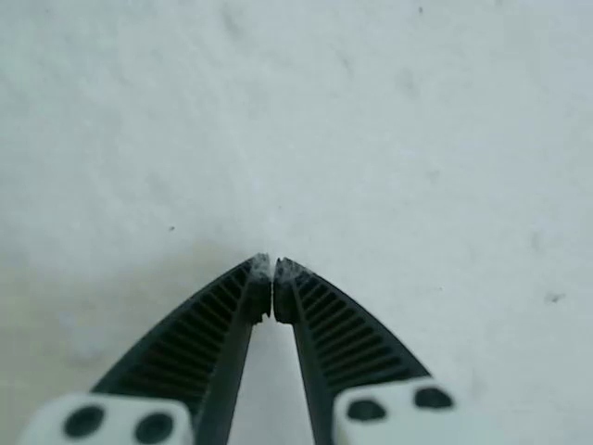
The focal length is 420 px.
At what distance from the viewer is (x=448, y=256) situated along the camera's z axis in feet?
0.561

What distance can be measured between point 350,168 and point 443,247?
5.0 centimetres

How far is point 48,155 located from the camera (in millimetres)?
153

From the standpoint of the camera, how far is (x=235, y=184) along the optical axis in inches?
6.36

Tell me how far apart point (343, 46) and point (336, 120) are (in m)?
0.030

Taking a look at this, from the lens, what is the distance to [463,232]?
172mm

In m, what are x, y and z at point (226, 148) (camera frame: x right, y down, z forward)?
(-0.025, -0.026, 0.162)

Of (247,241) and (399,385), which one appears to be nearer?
(399,385)

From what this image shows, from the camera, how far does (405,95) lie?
0.172 meters

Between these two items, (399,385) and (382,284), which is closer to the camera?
(399,385)

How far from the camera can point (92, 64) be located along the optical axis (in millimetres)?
157

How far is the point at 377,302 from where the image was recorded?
16.6 cm

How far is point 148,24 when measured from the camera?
160 millimetres

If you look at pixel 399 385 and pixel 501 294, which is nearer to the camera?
pixel 399 385

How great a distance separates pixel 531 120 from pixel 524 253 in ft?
0.184

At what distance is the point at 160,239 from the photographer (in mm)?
157

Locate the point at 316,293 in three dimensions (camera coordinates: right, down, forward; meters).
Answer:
(0.007, 0.021, 0.116)

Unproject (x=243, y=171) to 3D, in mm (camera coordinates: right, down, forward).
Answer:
(-19, -18, 162)

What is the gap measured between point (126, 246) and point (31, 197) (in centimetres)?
3.7

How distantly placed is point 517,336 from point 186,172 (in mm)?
148

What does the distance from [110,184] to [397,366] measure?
11.9 cm
